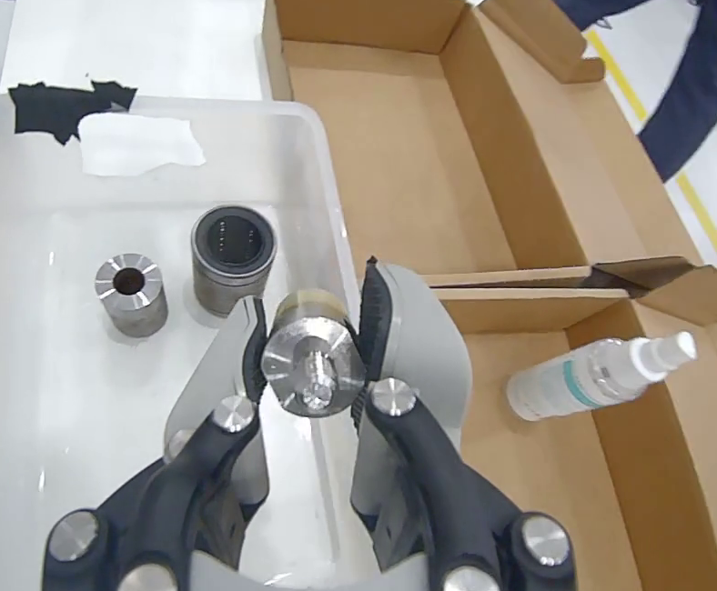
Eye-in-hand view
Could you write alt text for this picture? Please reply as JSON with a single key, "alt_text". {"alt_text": "A robot gripper holds a metal cylinder above a translucent plastic bin, with open cardboard boxes alongside."}
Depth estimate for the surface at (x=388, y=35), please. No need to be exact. Approx. 47 cm.
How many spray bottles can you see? There is one spray bottle.
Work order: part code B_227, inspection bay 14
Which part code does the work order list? B_227
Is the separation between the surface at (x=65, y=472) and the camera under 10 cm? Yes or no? No.
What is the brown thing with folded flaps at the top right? It is an open, empty cardboard box.
